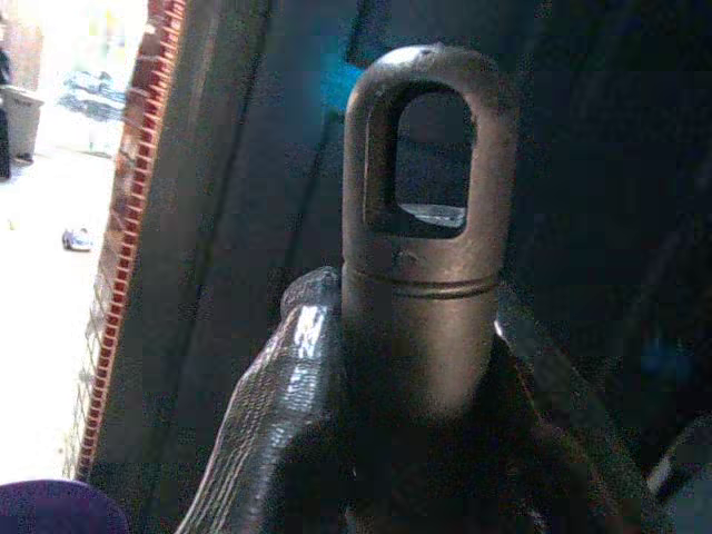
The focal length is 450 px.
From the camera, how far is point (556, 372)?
Roughly 2.4 inches

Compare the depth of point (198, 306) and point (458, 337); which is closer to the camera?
Point (458, 337)

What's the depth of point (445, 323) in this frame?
Roughly 2.4 inches

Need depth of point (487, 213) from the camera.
Roughly 2.4 inches

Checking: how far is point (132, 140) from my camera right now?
Roughly 25.8 inches

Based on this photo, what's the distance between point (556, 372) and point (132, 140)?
Roughly 28.2 inches

